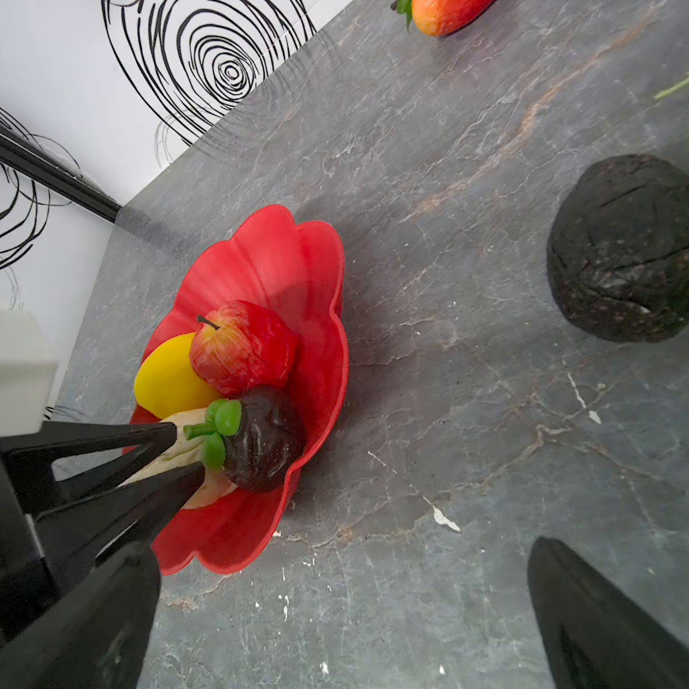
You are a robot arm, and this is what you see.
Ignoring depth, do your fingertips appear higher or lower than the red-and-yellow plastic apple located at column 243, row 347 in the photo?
lower

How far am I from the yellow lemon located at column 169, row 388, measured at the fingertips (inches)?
9.9

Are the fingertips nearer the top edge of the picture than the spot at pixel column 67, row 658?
yes

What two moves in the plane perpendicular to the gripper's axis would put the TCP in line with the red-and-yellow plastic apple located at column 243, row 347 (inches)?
left: 2.4, down: 1.3

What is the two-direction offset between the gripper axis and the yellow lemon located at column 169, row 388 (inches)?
left: 5.2, down: 3.3

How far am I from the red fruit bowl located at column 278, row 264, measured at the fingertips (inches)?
10.3

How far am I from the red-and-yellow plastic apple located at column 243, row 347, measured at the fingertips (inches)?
7.1

